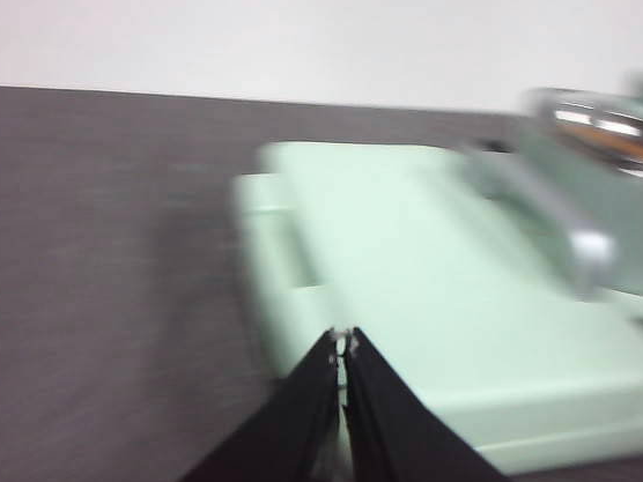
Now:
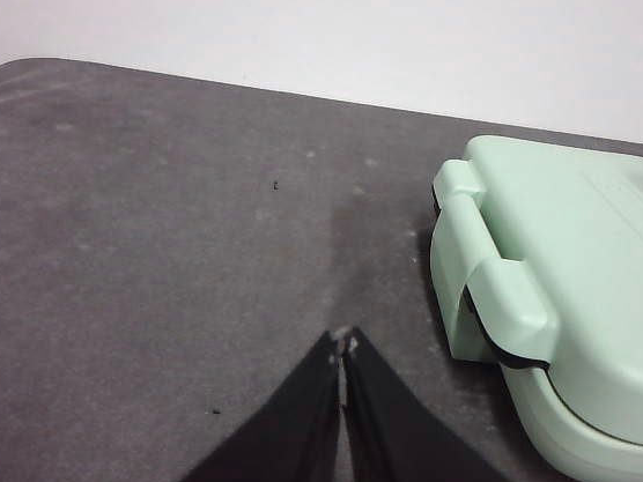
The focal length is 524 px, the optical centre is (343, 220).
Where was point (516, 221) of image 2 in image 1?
[314, 242]
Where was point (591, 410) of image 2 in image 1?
hidden
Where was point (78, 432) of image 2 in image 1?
out of view
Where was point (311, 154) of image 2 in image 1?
[117, 166]
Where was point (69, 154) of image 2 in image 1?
out of view
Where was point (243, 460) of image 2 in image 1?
on the gripper
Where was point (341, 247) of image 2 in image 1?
[156, 276]
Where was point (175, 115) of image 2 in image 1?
out of view
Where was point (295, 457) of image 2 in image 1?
on the gripper
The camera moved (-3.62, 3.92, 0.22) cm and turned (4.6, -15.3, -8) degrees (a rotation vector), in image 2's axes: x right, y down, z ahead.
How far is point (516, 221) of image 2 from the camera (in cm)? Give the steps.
Match in image 1: (314, 242)
Lens distortion: small
With the camera's turn undone = (314, 242) rotated by (-4.6, 15.3, 8) degrees = (450, 291)
Shift in y = 291 - 221 = 70 px
Pixels from centre = 291 - 220 = 71 px
Depth = (focal length × move down - pixels from centre × move ahead) / shift = (524 × 3.92 - 71 × 0.22) / 70 = (2054.08 - 15.62) / 70 = 2038.46 / 70 = 29.1 cm
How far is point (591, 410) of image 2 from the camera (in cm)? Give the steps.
Match in image 1: hidden, so can't triangulate
Estimated depth ≈ 20.7 cm
